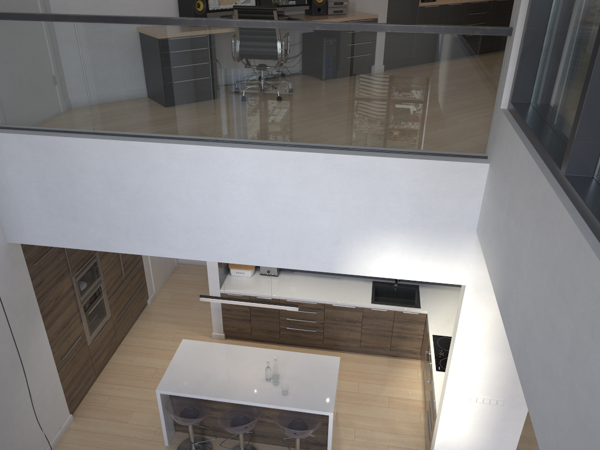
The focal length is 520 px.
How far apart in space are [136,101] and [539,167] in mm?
2899

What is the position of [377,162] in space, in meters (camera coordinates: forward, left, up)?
(3.82, -0.57, 0.46)

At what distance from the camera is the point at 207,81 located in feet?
12.6

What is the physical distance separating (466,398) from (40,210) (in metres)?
4.15

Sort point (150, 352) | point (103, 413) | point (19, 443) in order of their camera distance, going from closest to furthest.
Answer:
point (19, 443) → point (103, 413) → point (150, 352)

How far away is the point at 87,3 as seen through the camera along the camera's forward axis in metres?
5.23

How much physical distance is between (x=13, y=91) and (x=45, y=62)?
41 cm

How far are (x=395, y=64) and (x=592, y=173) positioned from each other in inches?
65.1

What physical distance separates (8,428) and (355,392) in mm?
3794

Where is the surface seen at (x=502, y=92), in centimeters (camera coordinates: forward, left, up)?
(348, -136, 89)

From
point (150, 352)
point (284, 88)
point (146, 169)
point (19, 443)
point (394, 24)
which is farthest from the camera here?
point (150, 352)

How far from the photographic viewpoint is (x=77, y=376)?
6102mm

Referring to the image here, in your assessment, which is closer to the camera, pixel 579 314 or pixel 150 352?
pixel 579 314

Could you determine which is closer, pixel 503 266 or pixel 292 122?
pixel 503 266

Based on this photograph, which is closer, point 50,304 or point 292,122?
point 292,122

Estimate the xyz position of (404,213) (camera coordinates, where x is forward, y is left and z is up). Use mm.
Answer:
(3979, -796, 87)

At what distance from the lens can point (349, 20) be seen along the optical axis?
6.51 meters

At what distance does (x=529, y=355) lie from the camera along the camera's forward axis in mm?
2480

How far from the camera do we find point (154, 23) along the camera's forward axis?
367cm

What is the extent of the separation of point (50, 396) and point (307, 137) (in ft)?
13.4

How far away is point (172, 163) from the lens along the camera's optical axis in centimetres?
409

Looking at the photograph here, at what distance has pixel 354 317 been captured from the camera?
6.77 meters

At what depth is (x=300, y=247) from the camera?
4266 mm
